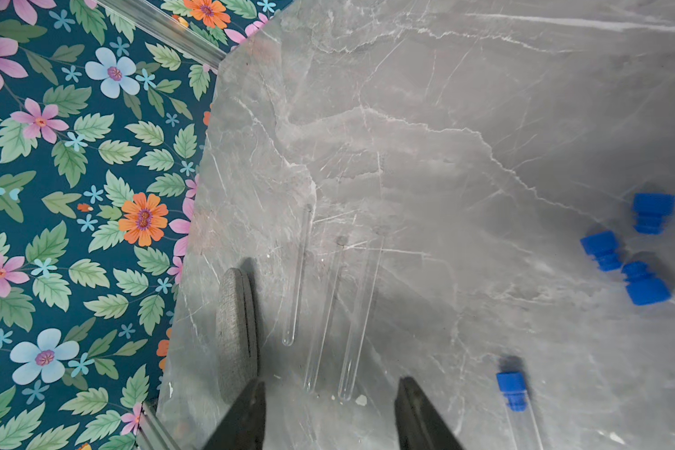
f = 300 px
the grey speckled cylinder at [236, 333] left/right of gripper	left
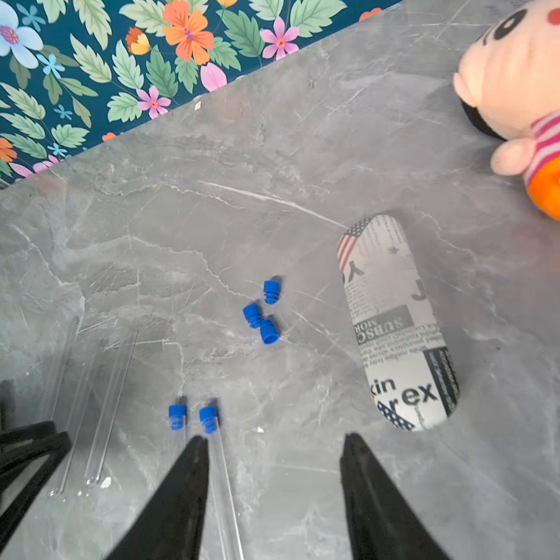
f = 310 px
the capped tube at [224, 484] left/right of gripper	left
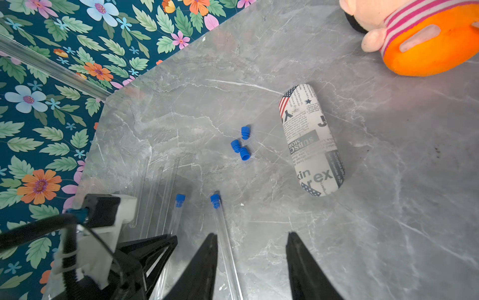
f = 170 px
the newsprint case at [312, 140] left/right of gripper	right
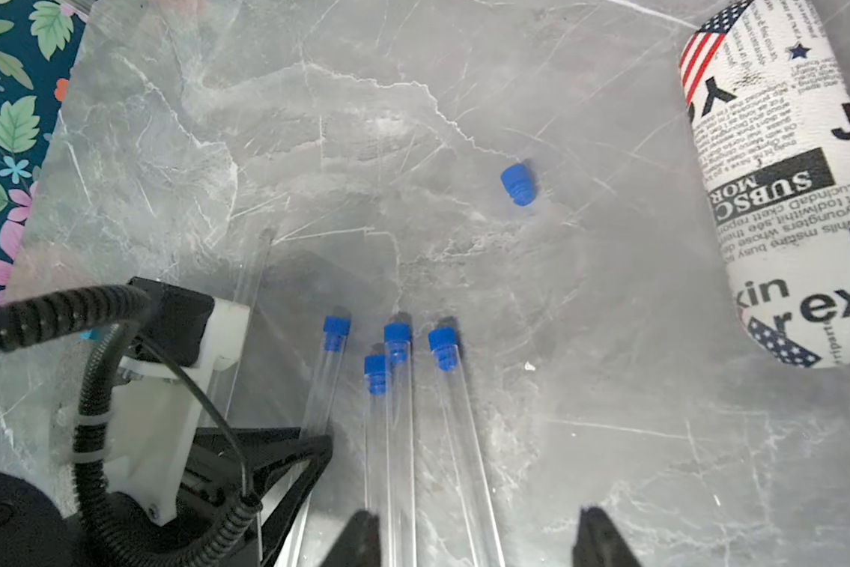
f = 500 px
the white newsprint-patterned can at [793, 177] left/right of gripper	right
